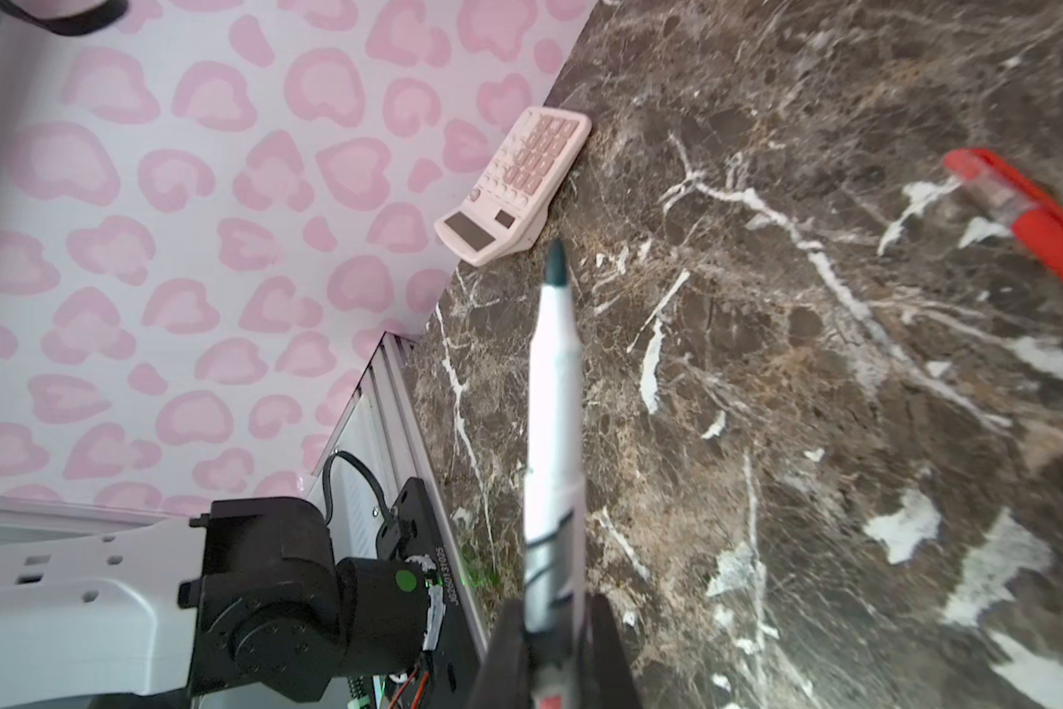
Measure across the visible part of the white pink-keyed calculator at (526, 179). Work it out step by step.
Actual size ≈ 14.4 cm
Edge pixels: (463, 259), (579, 113)
Size in the image = √((579 − 463)² + (259 − 113)²) = 186 px
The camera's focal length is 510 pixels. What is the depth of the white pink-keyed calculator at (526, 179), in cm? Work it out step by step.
Depth = focal length × actual size ÷ size in the image = 510 × 14.4 ÷ 186 = 39.5 cm
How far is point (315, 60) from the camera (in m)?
0.479
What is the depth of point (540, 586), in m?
0.075
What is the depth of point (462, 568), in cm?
35.1
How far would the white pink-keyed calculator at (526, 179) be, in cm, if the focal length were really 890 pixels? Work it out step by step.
Depth = focal length × actual size ÷ size in the image = 890 × 14.4 ÷ 186 = 68.9 cm
